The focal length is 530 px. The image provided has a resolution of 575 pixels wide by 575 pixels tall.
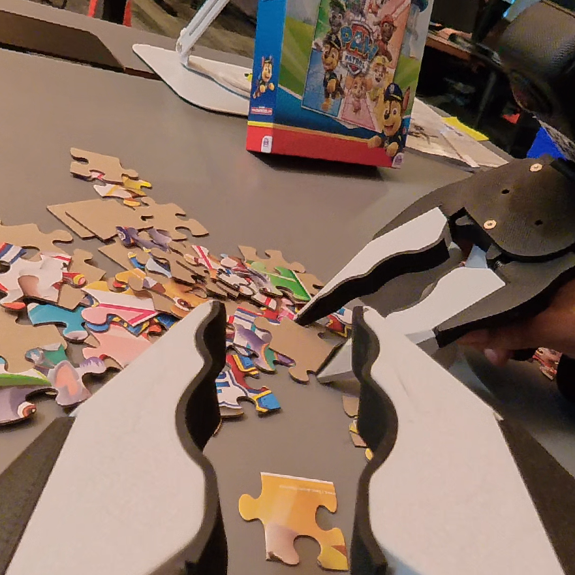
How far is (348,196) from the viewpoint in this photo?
517mm

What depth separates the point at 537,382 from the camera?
35.5cm

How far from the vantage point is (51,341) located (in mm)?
230

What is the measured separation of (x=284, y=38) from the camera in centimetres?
47.1

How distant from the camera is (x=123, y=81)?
1.790 feet

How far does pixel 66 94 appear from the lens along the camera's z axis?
46.8 centimetres
